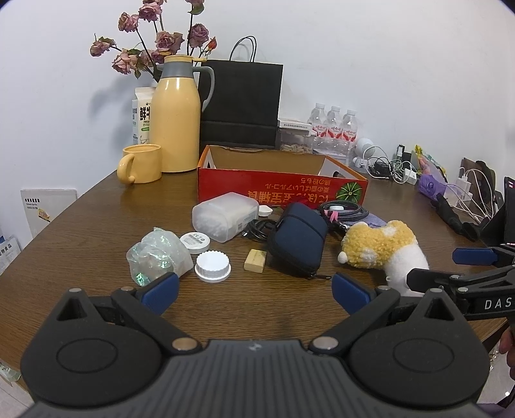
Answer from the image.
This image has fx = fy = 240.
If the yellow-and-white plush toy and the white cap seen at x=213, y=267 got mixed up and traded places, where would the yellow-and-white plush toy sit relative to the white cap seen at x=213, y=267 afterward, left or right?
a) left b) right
a)

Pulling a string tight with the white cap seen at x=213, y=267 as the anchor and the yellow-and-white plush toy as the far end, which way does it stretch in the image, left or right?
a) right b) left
a)

